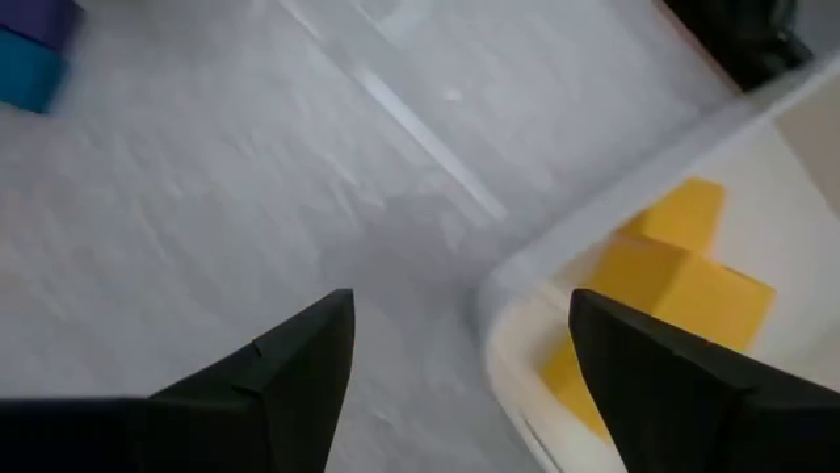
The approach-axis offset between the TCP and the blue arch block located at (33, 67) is 0.114 metres.
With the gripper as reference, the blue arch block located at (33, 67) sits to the left.
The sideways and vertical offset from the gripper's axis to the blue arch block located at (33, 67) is 0.189 metres to the left and 0.060 metres up.
